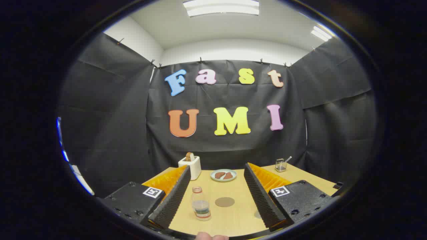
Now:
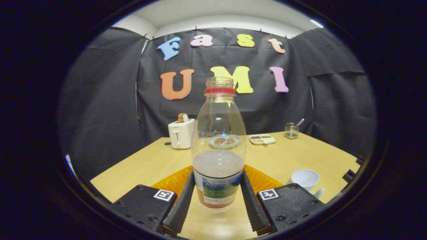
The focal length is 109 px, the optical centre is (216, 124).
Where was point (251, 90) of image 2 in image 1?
[249, 131]
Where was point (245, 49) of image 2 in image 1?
[245, 86]
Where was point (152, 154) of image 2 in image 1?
hidden
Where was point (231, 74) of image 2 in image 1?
[232, 115]
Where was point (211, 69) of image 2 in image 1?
[214, 110]
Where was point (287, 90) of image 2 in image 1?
[281, 127]
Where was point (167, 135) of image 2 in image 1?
[175, 166]
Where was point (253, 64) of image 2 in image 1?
[252, 103]
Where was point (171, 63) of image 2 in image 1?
[178, 100]
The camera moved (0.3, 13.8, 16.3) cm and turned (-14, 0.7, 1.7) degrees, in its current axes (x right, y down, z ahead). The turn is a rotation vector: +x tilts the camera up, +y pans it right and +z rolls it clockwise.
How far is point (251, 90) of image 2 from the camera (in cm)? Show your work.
Match in image 1: (249, 131)
Lens distortion: too large to triangulate
Depth by eye ≈ 86.7 cm
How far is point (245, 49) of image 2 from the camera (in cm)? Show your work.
Match in image 1: (245, 86)
Lens distortion: too large to triangulate
Depth by eye ≈ 85.7 cm
